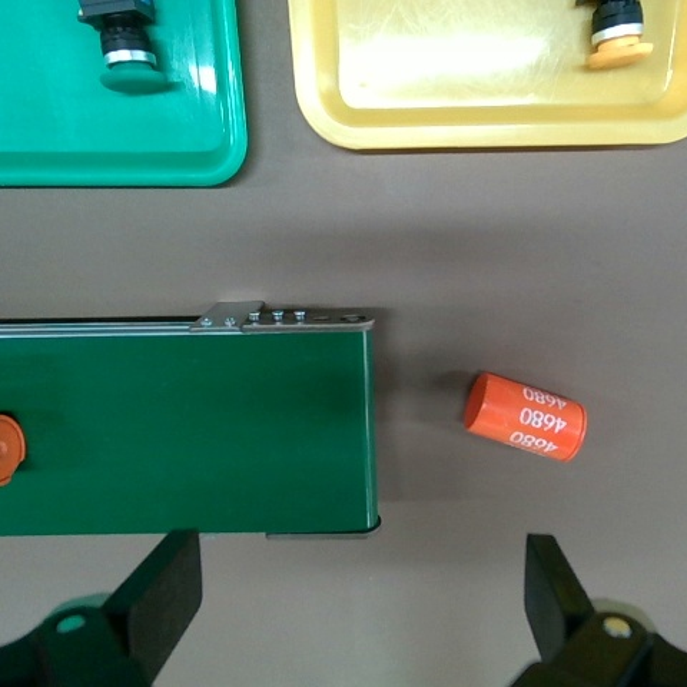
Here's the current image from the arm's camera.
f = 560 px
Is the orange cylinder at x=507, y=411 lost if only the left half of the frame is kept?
yes

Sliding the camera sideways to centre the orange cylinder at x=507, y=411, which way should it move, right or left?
right

